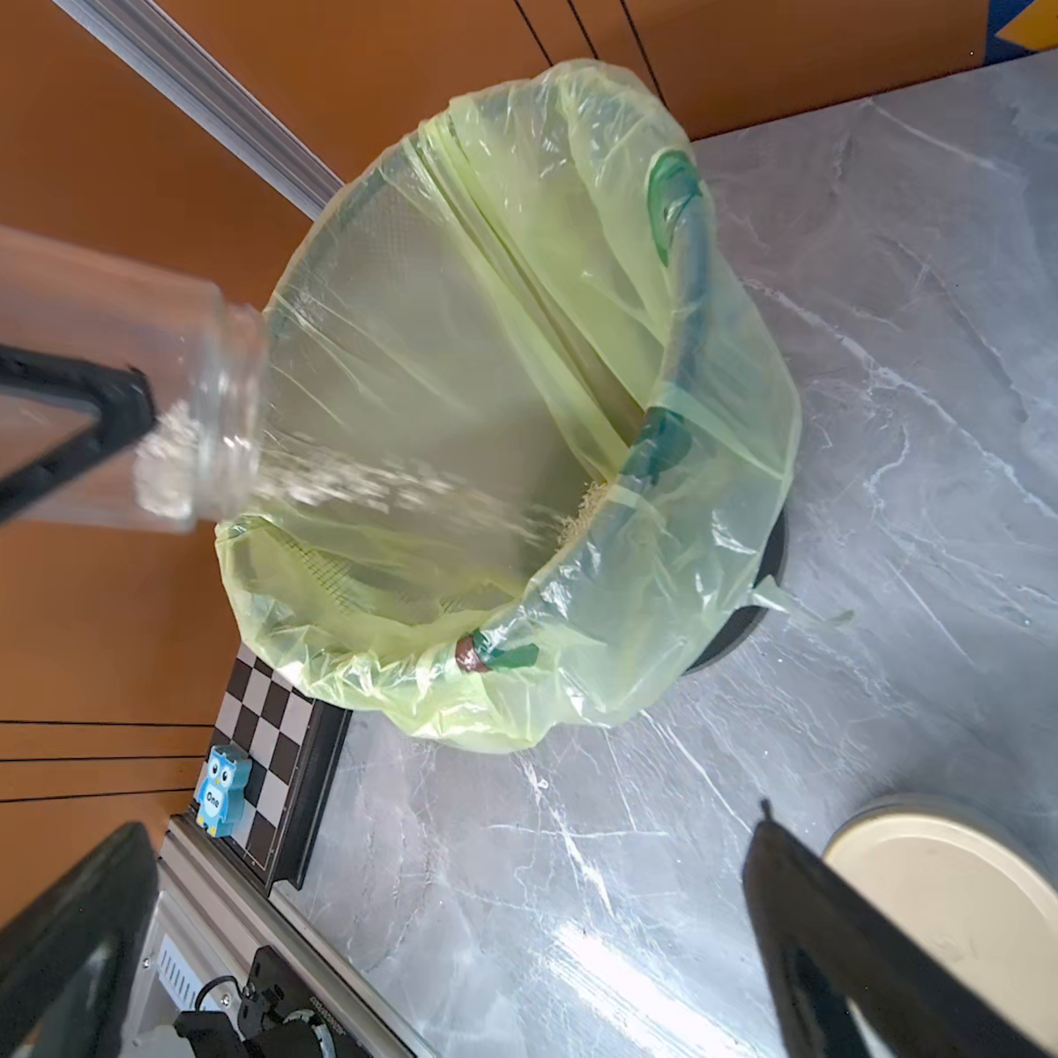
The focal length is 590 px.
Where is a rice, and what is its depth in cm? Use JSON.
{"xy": [178, 464], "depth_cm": 19.6}
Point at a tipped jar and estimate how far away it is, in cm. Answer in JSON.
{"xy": [83, 304], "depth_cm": 18.1}
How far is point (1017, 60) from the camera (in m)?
0.370
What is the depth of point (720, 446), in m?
0.168
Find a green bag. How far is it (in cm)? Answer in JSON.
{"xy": [628, 642], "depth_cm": 18.0}
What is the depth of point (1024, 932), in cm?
20.4
